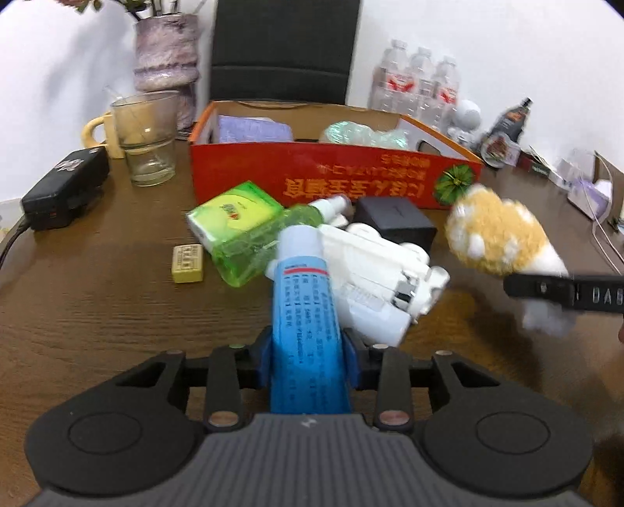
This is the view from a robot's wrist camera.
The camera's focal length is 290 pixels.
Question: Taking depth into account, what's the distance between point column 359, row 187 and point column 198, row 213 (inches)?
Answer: I get 6.2in.

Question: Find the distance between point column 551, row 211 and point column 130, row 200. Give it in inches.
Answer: The distance is about 27.5in.

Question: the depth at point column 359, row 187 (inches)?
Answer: Estimated at 11.2in.

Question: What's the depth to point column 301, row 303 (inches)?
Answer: Approximately 5.3in.

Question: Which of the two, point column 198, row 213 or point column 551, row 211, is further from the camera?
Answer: Point column 551, row 211 is further.

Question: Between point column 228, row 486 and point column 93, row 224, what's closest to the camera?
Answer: That's point column 228, row 486.

